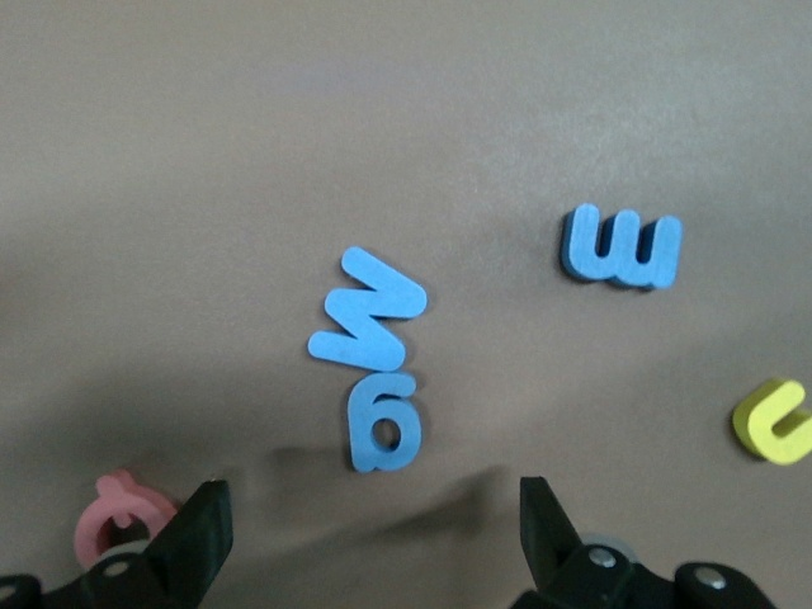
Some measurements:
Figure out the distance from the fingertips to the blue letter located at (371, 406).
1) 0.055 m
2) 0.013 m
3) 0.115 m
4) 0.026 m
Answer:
4)
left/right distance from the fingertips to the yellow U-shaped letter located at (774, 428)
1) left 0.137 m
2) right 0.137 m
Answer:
2)
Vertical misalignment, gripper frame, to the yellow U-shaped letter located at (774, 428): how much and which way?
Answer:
Up 0.017 m.
